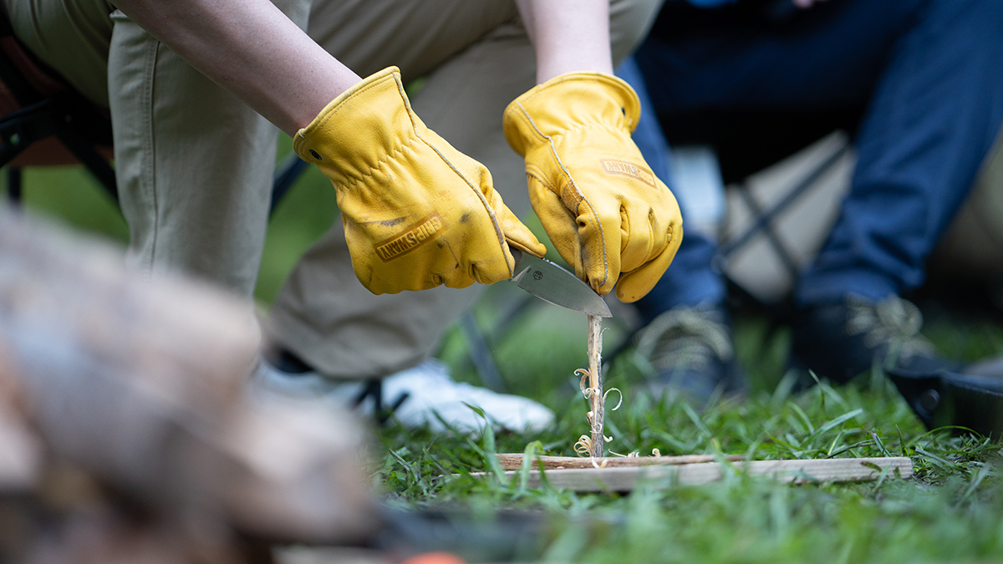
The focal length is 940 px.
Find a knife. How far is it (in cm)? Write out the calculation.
Pixel: (556, 285)
Opposite edges: (510, 249), (612, 315)
Size in the image = sqrt((612 - 510)^2 + (315 - 249)^2) = 121 px
Real size: about 9.3 cm
Depth = focal length * real size / size in the image = 940 * 9.3 / 121 = 72.2 cm
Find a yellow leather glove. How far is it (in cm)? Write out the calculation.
Pixel: (409, 194)
Opposite edges: (327, 105), (491, 282)
Size in the image = sqrt((491 - 327)^2 + (282 - 105)^2) = 241 px
Real size: about 17.6 cm
Depth = focal length * real size / size in the image = 940 * 17.6 / 241 = 68.6 cm
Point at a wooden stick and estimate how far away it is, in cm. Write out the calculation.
Pixel: (596, 385)
Opposite edges: (595, 315), (598, 458)
Size in the image = sqrt((598 - 595)^2 + (458 - 315)^2) = 143 px
Real size: about 11.1 cm
Depth = focal length * real size / size in the image = 940 * 11.1 / 143 = 73.0 cm
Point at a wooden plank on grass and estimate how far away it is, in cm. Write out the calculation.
Pixel: (716, 475)
Opposite edges: (508, 475), (912, 465)
Size in the image = sqrt((912 - 508)^2 + (475 - 465)^2) = 404 px
Real size: about 25.9 cm
Depth = focal length * real size / size in the image = 940 * 25.9 / 404 = 60.3 cm
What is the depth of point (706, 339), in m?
1.133
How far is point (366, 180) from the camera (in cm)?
68.5
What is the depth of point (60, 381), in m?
0.431
